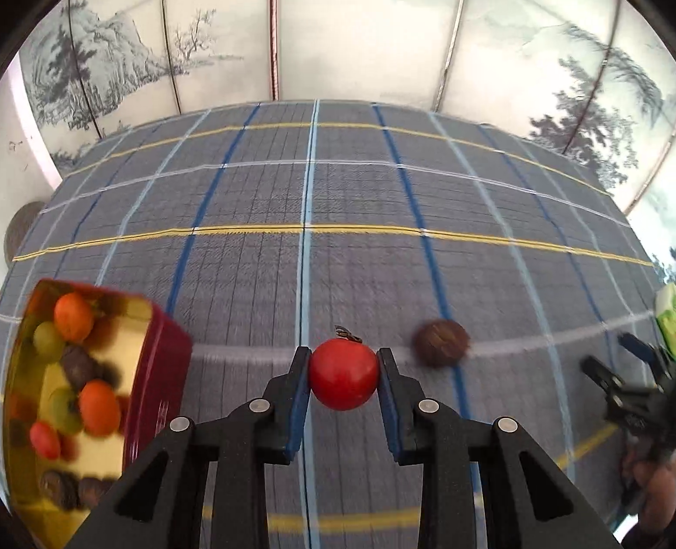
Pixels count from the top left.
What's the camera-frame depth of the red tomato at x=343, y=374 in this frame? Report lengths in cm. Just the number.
9.2
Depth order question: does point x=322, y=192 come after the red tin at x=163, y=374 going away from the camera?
yes
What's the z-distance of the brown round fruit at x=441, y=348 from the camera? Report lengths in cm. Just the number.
14.6
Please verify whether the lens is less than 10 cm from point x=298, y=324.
no
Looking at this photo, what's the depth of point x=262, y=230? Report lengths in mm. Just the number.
218
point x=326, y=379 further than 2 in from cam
yes
